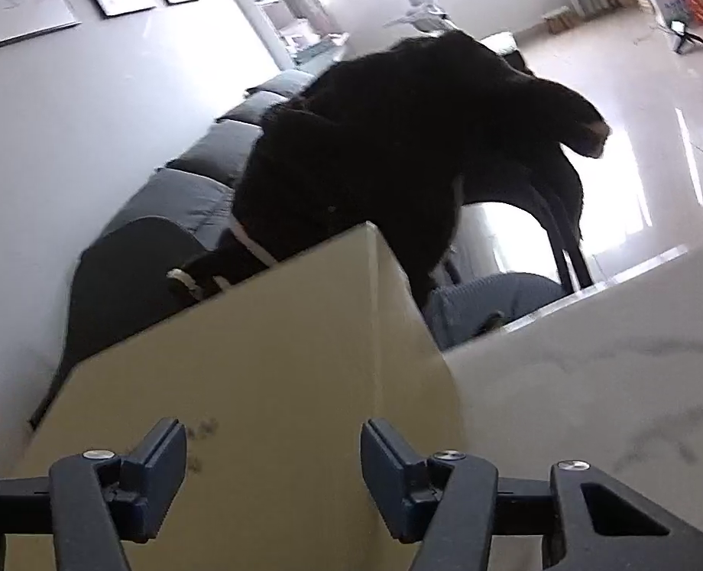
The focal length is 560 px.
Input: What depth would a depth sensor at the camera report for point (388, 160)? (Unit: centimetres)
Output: 85 cm
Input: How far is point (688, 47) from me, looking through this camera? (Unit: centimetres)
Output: 269 cm
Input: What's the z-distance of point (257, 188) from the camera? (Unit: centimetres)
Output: 90 cm
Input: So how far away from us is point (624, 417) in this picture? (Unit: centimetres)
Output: 28 cm
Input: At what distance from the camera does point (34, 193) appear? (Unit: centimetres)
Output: 131 cm
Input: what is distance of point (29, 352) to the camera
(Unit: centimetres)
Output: 112 cm
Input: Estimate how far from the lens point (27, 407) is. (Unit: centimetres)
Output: 105 cm
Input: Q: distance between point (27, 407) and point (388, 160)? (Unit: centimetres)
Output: 88 cm
